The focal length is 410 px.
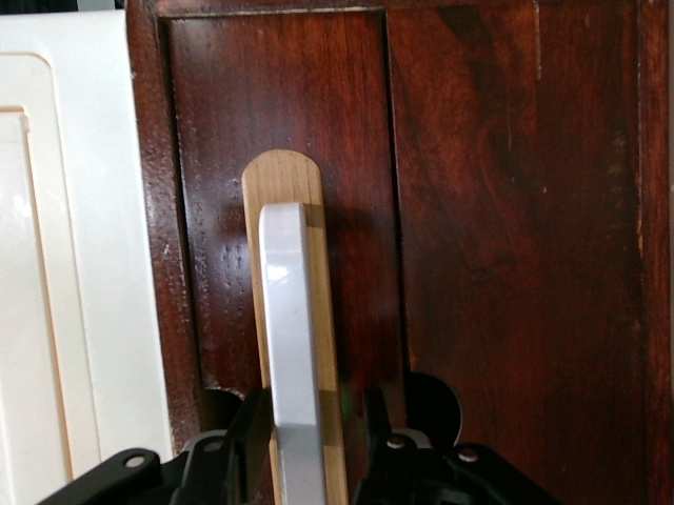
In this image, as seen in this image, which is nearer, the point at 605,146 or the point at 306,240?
the point at 306,240

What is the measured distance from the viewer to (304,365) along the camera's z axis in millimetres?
125

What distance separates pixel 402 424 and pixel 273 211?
3.89 inches

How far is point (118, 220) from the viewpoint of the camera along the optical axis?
0.152m

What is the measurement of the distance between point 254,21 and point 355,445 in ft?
0.538

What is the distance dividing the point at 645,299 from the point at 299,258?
0.138m

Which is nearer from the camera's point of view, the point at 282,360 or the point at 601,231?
the point at 282,360

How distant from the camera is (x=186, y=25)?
0.472 ft

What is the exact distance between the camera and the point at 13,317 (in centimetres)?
15.4

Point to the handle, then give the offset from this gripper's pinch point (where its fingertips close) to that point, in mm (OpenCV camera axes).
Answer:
[286,315], offset (-4, -35, -39)

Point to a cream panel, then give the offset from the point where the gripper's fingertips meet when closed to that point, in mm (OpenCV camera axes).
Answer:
(63, 263), offset (-92, -50, -11)

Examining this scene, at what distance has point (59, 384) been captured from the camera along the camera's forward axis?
157mm

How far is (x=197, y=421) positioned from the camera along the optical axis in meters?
0.159

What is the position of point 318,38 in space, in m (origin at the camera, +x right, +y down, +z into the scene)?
(-0.008, -0.079, 0.145)

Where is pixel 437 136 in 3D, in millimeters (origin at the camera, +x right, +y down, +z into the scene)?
(36, -45, 150)

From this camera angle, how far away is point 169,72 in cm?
14.6

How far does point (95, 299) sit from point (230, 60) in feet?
0.335

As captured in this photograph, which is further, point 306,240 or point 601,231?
point 601,231

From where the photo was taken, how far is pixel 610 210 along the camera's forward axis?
15.6cm
